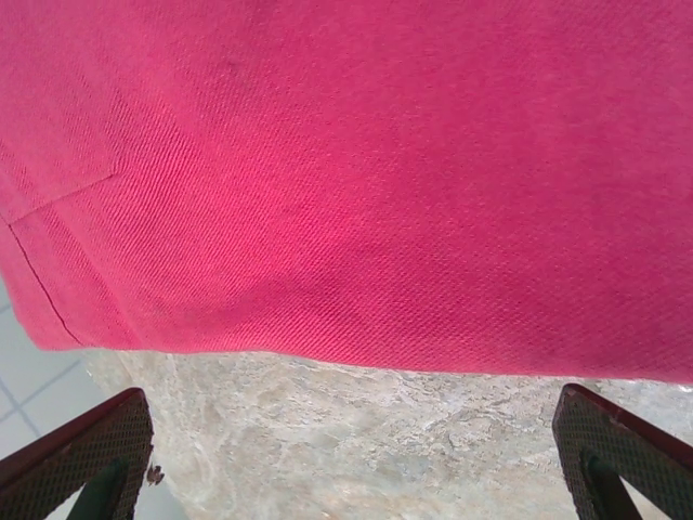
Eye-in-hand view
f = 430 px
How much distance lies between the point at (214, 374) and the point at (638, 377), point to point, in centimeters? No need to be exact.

19 centimeters

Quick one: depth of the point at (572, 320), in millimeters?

107 millimeters

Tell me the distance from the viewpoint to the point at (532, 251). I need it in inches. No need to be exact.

4 inches

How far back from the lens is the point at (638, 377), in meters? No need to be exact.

0.11 meters

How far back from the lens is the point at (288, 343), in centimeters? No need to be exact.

14 centimeters

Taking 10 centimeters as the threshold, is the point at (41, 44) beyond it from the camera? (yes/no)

Yes

